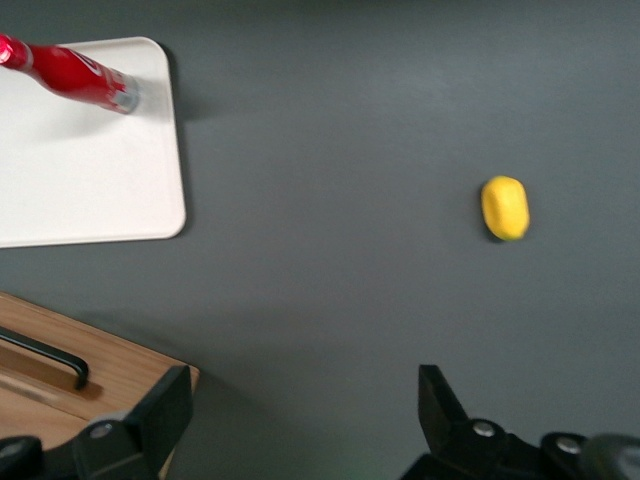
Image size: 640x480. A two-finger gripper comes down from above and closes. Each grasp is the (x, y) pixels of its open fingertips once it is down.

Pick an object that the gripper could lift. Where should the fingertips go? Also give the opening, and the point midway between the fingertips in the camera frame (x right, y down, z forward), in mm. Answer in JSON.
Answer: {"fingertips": [[494, 174], [505, 241]], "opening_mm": 90, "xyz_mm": [231, -42, 504]}

